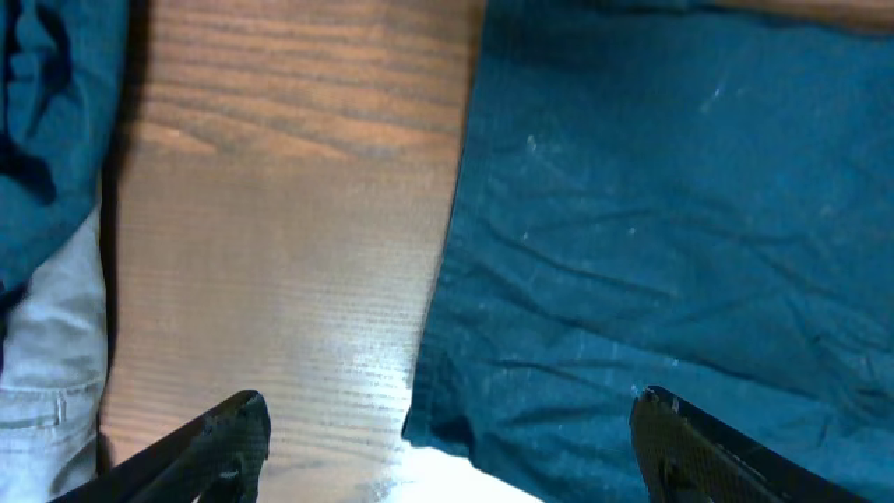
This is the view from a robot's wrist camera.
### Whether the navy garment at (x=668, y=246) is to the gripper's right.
Yep

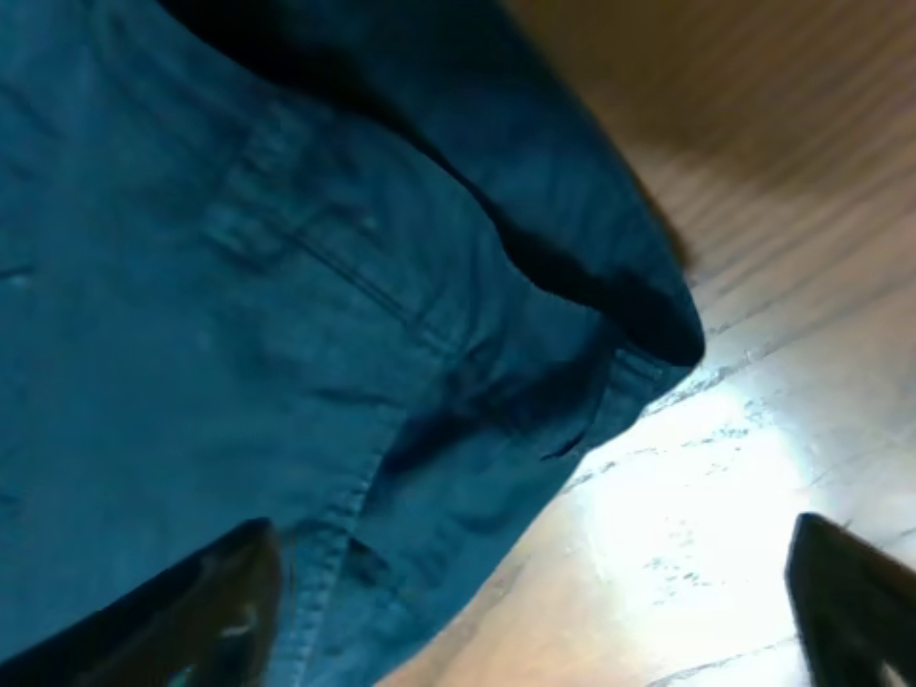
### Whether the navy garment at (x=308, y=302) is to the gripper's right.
Nope

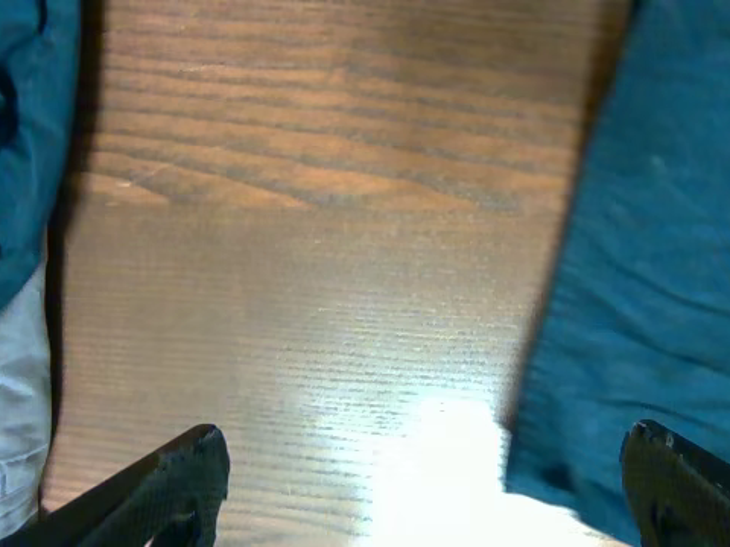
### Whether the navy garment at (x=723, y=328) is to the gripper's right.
Yep

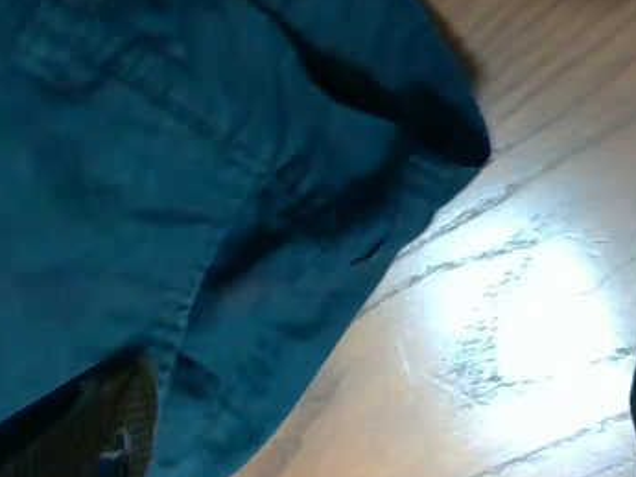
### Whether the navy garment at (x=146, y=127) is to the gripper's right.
Nope

